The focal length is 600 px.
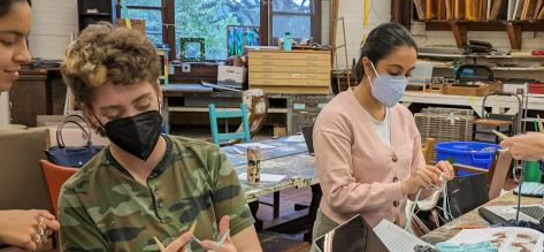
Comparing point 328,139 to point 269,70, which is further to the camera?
point 269,70

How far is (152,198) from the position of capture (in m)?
1.57

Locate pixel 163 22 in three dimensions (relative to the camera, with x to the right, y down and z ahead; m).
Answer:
(-1.45, -1.39, 8.20)

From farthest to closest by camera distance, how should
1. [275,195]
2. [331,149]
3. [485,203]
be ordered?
1. [275,195]
2. [485,203]
3. [331,149]

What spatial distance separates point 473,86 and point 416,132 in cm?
488

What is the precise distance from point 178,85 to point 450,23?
3.65m

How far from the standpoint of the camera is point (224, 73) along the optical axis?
7812 mm

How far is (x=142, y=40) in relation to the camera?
160 cm

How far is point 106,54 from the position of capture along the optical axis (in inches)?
59.1

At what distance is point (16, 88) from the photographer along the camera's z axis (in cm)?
708

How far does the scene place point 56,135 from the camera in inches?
177

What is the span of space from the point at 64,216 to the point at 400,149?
1.36 meters

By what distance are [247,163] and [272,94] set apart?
399 cm

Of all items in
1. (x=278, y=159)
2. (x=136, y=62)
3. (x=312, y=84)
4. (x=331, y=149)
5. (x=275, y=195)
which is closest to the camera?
(x=136, y=62)

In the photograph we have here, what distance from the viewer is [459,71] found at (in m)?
7.72

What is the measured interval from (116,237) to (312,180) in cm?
212

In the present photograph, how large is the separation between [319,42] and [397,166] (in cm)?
634

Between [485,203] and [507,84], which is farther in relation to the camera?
[507,84]

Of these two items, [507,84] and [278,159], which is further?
[507,84]

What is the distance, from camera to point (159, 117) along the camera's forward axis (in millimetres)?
1579

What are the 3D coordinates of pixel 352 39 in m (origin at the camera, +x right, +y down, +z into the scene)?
(1.15, -1.23, 8.63)

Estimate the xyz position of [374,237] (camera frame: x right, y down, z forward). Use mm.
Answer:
(298, 324, 1739)

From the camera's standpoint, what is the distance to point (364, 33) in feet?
28.2
